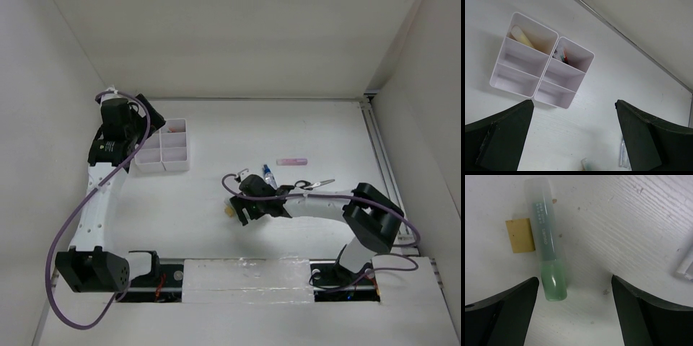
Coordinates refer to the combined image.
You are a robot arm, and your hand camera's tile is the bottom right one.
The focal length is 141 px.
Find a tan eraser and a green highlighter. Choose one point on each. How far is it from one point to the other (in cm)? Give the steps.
Tan eraser: pixel (520, 235), depth ≈ 13.4 cm
Green highlighter: pixel (546, 246), depth ≈ 13.7 cm
Offset across the image ≈ 2.7 cm
Depth offset = 13.7 − 13.4 = 0.3 cm
Straight-line distance = √(offset across the image² + depth offset²) = √(2.7² + 0.3²) = 2.7 cm
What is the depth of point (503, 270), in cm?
16.1
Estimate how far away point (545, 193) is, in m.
0.129
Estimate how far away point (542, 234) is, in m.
0.134
